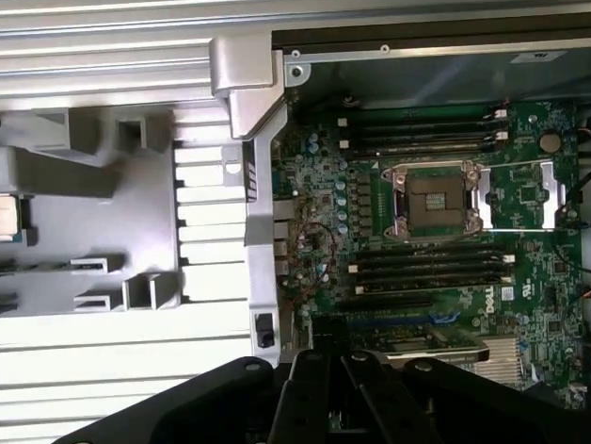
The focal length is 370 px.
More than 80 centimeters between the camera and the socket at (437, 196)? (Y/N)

N.

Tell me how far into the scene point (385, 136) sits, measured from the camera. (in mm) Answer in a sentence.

Point (385, 136) has a depth from the camera of 355 millimeters.

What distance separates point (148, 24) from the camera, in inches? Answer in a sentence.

Along the camera's viewing axis, point (148, 24) is 14.4 inches out.

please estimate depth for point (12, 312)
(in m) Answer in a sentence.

The depth of point (12, 312) is 0.368 meters.

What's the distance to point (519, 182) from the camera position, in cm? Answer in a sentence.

Relative to the camera, point (519, 182) sits at a depth of 35.9 centimeters.

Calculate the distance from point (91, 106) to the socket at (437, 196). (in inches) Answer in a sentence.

The vector from point (91, 106) to the socket at (437, 196) has a length of 13.9 inches.

